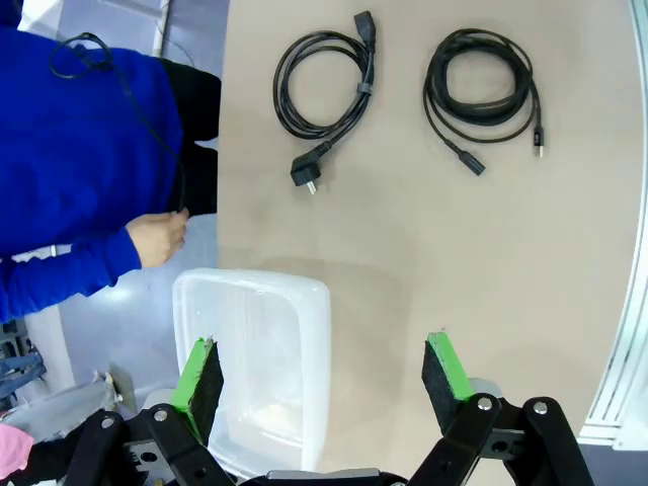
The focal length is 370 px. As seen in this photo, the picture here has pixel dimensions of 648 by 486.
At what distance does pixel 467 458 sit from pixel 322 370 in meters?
0.406

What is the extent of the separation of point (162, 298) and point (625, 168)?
84.13 inches

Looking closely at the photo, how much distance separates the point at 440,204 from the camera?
0.429m

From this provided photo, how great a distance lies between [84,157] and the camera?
18.57 inches

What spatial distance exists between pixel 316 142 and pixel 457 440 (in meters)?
0.448

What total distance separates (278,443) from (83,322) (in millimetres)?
2664

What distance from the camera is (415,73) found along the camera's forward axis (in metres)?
0.412

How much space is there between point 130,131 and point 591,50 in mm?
700

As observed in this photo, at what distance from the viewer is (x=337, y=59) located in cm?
44.9

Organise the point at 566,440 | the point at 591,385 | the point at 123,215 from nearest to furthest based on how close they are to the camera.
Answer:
the point at 566,440 < the point at 591,385 < the point at 123,215

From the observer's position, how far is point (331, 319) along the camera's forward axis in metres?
0.516

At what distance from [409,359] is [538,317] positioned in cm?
18.2

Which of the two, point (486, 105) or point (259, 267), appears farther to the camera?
point (259, 267)

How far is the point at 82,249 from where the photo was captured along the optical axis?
48.0 centimetres

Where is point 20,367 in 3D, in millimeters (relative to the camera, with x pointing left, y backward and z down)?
(3444, -2993, 1338)

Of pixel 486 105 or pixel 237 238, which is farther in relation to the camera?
pixel 237 238

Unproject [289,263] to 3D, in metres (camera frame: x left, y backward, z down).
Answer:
(0.050, -0.531, 0.021)

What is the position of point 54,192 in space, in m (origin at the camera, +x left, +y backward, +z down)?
(0.399, -0.437, -0.084)

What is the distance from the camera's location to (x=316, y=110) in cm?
47.4

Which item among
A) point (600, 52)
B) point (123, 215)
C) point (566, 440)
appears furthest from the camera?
point (123, 215)

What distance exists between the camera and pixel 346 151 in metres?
0.467

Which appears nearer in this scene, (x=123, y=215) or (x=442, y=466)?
(x=442, y=466)

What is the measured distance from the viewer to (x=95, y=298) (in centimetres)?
232.9
